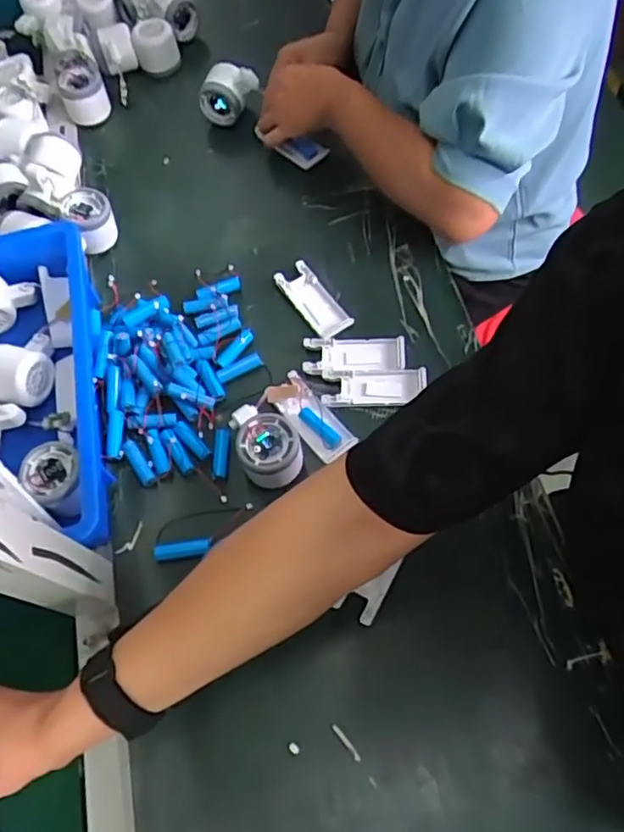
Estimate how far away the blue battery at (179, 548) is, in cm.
55.0
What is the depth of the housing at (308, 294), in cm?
66.8
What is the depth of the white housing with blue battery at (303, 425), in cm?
59.5
